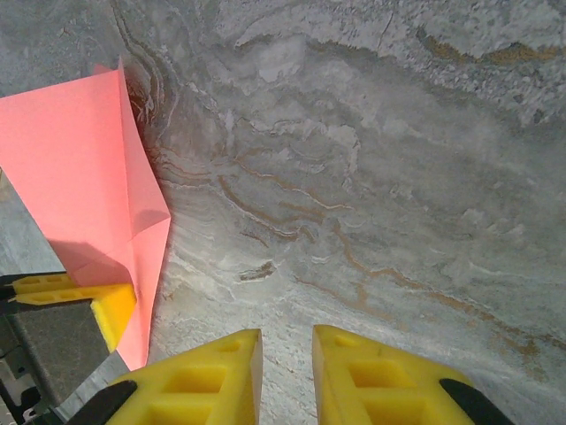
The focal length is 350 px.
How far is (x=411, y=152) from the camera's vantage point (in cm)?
11.1

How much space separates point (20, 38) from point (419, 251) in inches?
15.72

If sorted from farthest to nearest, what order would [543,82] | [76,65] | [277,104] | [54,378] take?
1. [76,65]
2. [54,378]
3. [277,104]
4. [543,82]

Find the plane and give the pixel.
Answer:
(80,169)

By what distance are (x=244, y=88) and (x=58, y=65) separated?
21.4 cm

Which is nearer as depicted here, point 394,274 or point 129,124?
point 394,274

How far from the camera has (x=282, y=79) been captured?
13.9 cm

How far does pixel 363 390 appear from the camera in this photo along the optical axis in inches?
2.40

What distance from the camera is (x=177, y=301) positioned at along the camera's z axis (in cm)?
20.6

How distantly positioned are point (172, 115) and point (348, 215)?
0.117 meters

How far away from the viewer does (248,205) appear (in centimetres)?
16.0

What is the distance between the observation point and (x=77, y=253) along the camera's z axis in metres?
0.206

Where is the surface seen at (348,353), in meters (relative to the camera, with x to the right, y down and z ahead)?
(0.014, 0.030, 0.074)

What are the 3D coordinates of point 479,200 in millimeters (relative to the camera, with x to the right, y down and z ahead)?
(57, -4, 100)

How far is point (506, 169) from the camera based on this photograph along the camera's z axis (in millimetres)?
95

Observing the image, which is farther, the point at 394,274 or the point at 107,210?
the point at 107,210

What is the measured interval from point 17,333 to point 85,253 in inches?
2.12

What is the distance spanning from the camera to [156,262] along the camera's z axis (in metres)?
0.211
